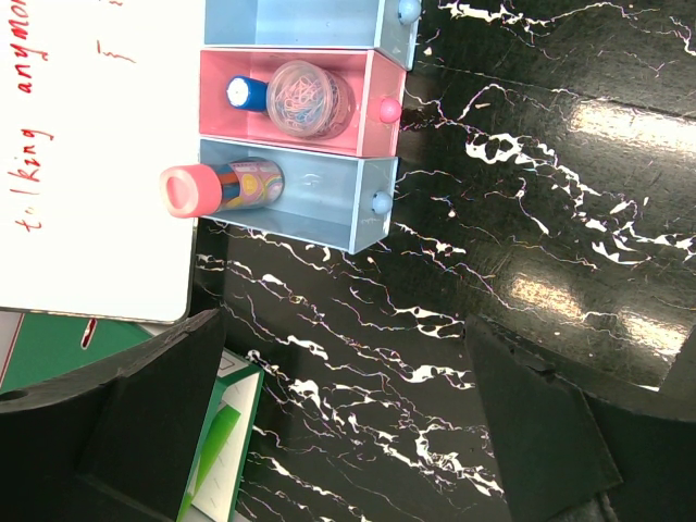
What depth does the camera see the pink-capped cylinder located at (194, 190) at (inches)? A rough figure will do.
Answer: approx. 13 in
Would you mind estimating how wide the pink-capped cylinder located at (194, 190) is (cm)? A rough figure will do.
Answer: approx. 4 cm
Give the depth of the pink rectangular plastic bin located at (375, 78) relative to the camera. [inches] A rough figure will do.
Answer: approx. 12 in
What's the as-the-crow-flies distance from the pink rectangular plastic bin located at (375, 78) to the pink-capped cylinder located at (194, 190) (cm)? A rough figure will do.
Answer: approx. 16 cm
